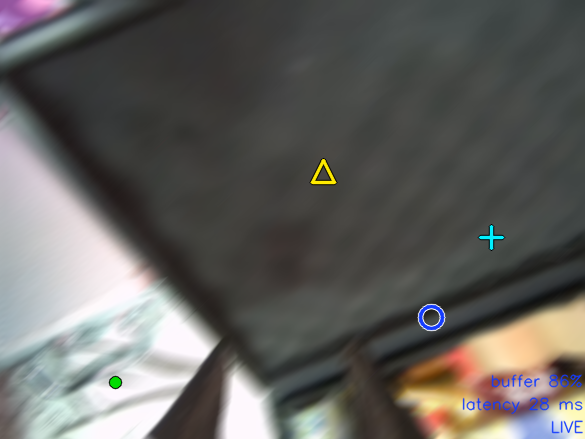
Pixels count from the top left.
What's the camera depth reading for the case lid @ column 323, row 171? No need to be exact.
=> 11 cm
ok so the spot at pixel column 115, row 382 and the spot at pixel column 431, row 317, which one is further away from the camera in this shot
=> The spot at pixel column 115, row 382
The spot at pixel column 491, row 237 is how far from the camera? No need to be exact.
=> 16 cm
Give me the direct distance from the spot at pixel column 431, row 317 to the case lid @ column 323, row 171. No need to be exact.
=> 15 cm
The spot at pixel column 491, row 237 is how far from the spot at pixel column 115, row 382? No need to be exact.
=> 33 cm
